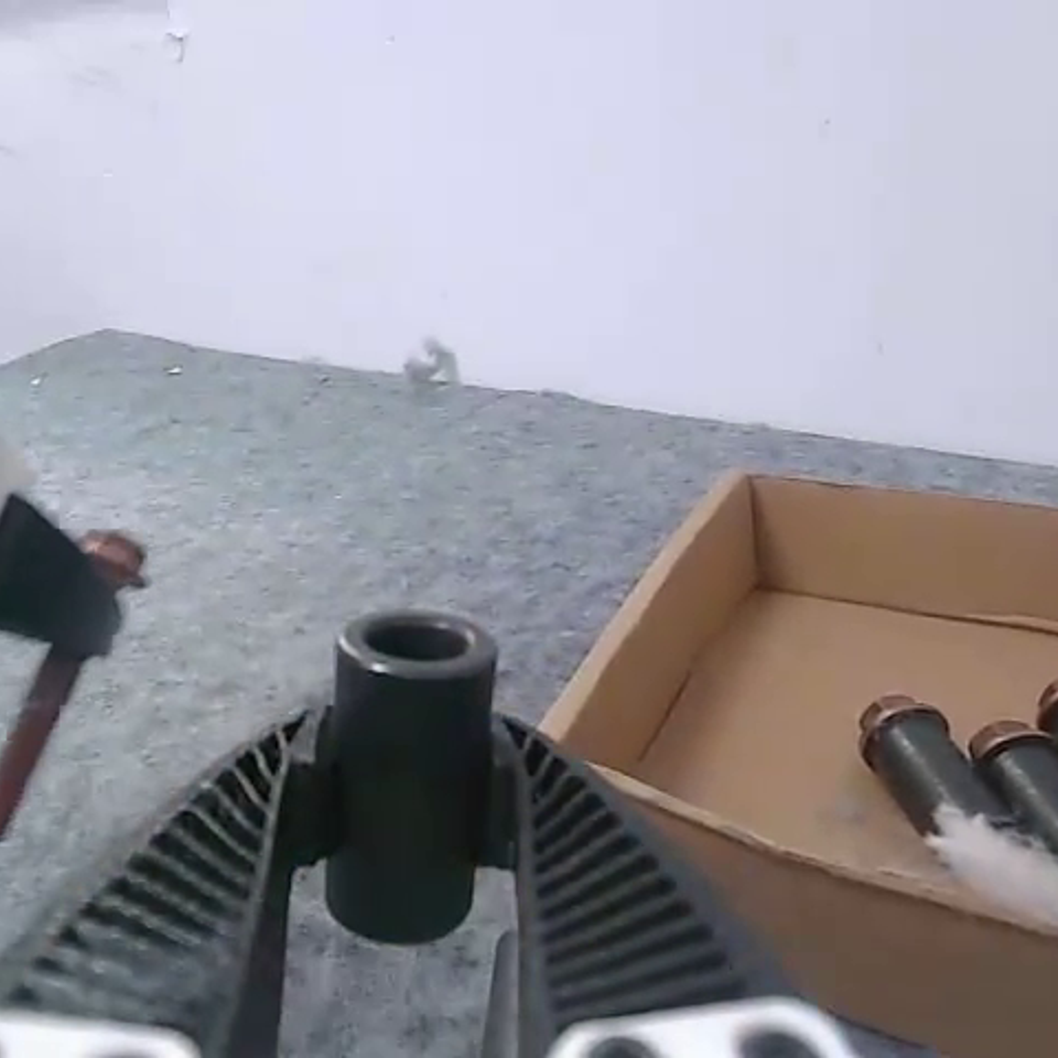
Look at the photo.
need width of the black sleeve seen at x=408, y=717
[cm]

It measures about 1.7 centimetres.

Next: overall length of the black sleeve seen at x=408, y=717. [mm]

Probably 39 millimetres.

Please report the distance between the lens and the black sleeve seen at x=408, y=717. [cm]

10.8 centimetres or so.

